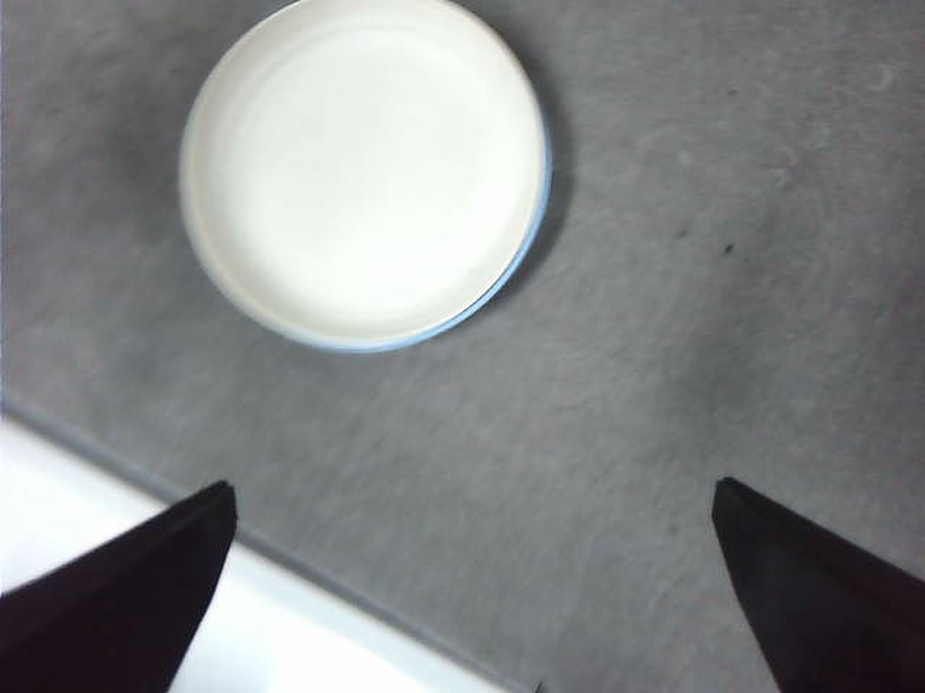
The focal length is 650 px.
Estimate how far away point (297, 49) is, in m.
0.392
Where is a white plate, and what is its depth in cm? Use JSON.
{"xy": [364, 158], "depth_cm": 38.2}
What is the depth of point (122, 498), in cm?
39.3
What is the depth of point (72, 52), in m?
0.450
